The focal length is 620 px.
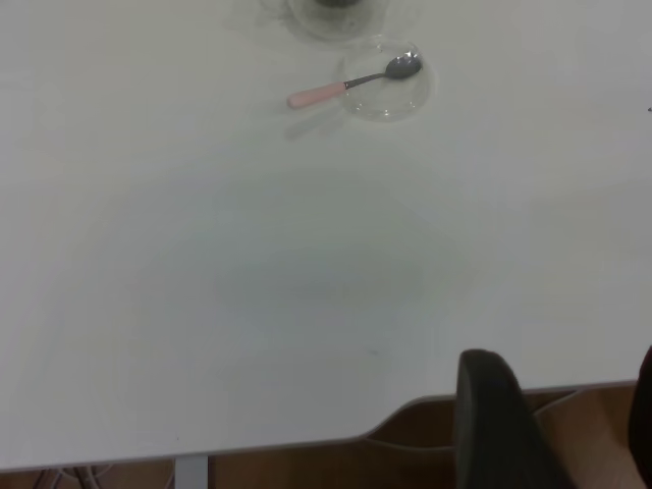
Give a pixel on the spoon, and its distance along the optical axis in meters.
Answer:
(346,88), 0.578 meters

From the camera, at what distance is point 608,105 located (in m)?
0.570

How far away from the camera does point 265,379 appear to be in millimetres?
469

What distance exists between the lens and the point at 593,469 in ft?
3.801

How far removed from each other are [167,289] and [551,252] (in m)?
0.312

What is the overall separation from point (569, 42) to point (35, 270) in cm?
52.0

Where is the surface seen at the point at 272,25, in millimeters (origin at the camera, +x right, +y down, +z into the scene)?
(-58, -219, 609)

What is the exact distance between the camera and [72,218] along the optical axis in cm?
52.3

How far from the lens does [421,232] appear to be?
51.9 cm

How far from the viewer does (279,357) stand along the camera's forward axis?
47.6 centimetres

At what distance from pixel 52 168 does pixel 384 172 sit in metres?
0.286

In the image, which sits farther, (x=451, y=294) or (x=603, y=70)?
(x=603, y=70)

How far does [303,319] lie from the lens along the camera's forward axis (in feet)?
1.602

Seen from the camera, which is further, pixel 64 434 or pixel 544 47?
pixel 544 47

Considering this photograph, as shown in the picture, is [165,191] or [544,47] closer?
[165,191]

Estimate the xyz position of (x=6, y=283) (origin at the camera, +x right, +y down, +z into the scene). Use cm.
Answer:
(-25.8, 2.5, 50.0)

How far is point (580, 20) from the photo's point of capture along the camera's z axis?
0.610 metres

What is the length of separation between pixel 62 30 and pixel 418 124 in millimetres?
353
